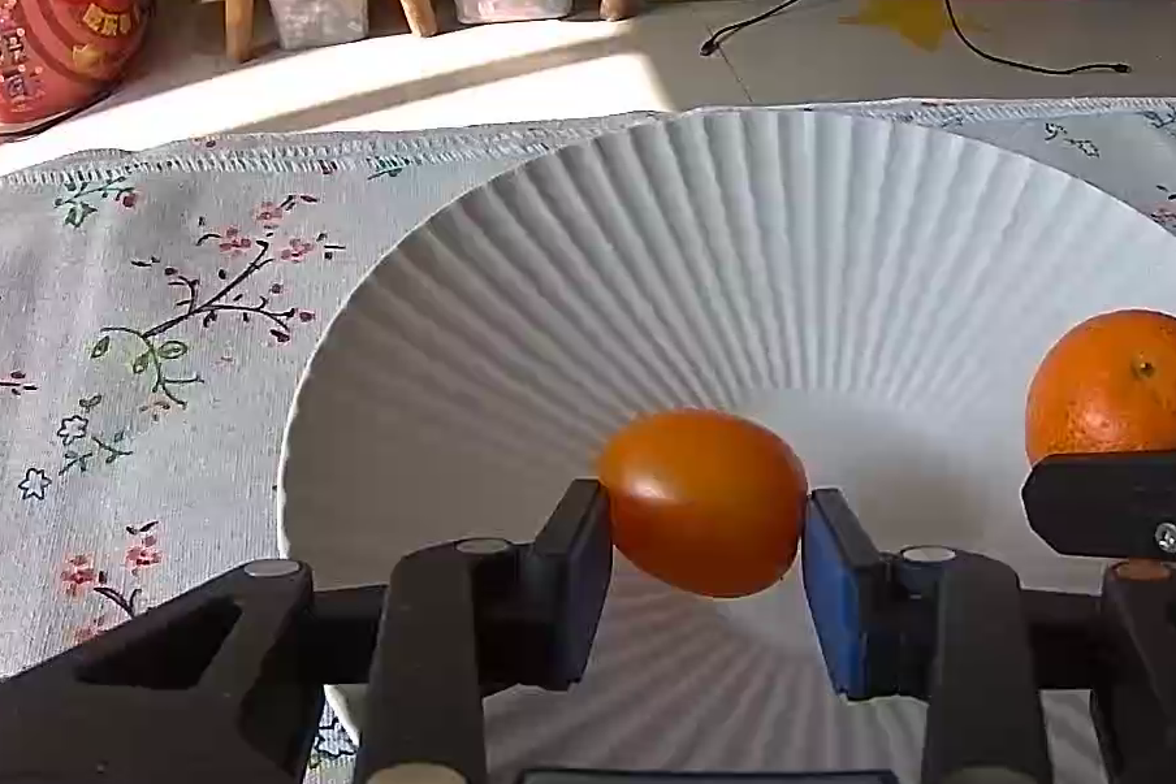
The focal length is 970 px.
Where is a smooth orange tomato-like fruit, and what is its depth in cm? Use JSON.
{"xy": [705, 502], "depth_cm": 14.4}
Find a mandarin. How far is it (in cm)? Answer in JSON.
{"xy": [1125, 385], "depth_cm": 15.7}
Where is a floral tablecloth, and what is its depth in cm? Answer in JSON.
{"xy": [59, 333], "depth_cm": 21.9}
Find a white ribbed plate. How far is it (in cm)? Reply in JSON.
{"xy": [774, 229], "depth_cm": 23.8}
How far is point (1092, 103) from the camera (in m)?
0.37
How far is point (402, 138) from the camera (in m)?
0.30
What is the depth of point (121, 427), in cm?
20.4
